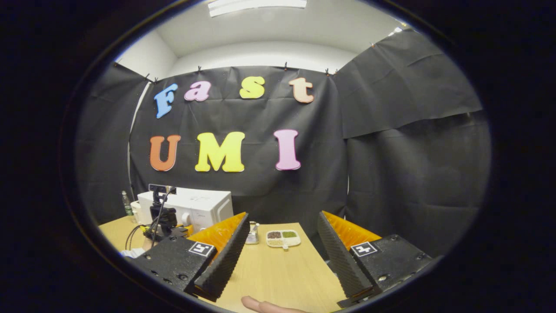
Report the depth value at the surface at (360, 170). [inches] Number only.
29.7
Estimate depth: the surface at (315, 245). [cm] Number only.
85.2
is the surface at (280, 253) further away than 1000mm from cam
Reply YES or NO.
NO
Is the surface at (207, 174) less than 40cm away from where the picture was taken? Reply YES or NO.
NO
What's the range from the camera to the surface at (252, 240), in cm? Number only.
55.2
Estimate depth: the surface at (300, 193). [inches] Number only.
35.0
